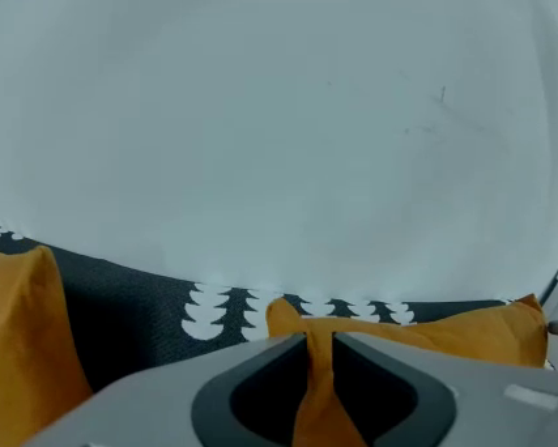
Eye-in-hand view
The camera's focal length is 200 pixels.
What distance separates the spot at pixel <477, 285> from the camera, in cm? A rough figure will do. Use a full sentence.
The spot at pixel <477, 285> has a depth from the camera of 26 cm.
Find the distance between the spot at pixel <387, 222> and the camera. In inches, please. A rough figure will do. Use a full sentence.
Measured from the camera, the spot at pixel <387, 222> is 9 in away.
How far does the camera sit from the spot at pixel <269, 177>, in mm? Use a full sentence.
The distance from the camera to the spot at pixel <269, 177> is 210 mm.
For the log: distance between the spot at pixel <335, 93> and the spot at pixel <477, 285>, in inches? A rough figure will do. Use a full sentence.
Going straight from the spot at pixel <335, 93> to the spot at pixel <477, 285> covers 17 in.
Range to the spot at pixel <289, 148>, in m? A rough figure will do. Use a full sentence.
The distance from the camera to the spot at pixel <289, 148> is 0.20 m.
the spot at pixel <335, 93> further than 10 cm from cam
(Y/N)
Y
